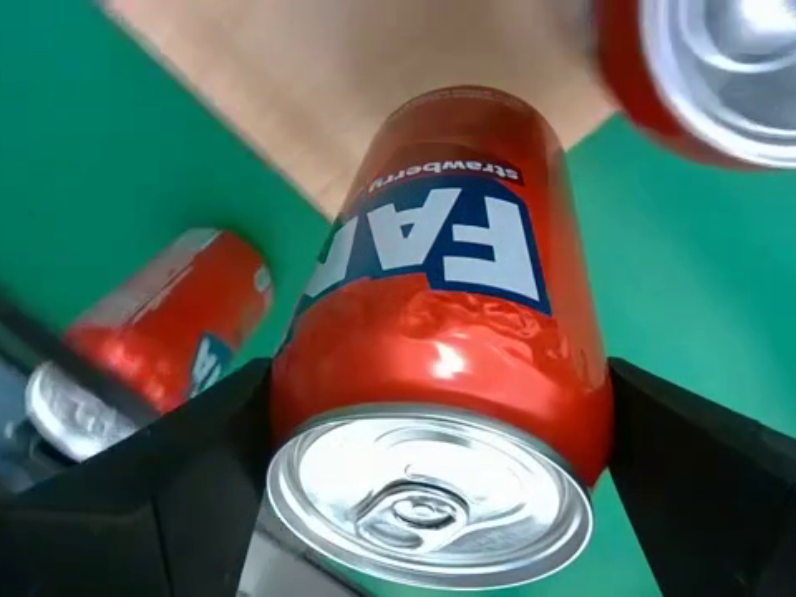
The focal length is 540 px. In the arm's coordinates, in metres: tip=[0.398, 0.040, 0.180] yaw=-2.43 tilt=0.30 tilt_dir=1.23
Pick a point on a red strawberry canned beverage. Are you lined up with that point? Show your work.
Red strawberry canned beverage: at (433, 315)
Where the gripper would land: (447, 386)
Error right in the image ≈ 0.000 m
Error up in the image ≈ 0.025 m
Image right, in the arm's axes = (cos(yaw), sin(yaw)) = (cos(-2.43), sin(-2.43)) = (-0.757, -0.653)
Image up, in the arm's axes = (-sin(yaw), cos(yaw)) = (0.653, -0.757)
Move = error right * image right + error up * image up = 0.000 * (-0.757, -0.653) + 0.025 * (0.653, -0.757) = (0.016, -0.019) m
Goal = tip + move = (0.398, 0.040) + (0.016, -0.019) = (0.414, 0.021) m
Distance to move = sqrt(0.016^2 + (-0.019)^2) = 0.025 m
Lined up (within 0.02 m)? 0.025 >= 0.02, so no
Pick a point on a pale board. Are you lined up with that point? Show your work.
Pale board: at (417, 67)
Where the gripper would land: (447, 386)
Error right in the image ≈ -0.037 m
Error up in the image ≈ 0.045 m
Image right, in the arm's axes = (cos(yaw), sin(yaw)) = (cos(-2.43), sin(-2.43)) = (-0.757, -0.653)
Image up, in the arm's axes = (-sin(yaw), cos(yaw)) = (0.653, -0.757)
Move = error right * image right + error up * image up = -0.037 * (-0.757, -0.653) + 0.045 * (0.653, -0.757) = (0.057, -0.010) m
Goal = tip + move = (0.398, 0.040) + (0.057, -0.010) = (0.455, 0.030) m
Distance to move = sqrt(0.057^2 + (-0.010)^2) = 0.058 m
Lined up (within 0.02 m)? 0.058 >= 0.02, so no
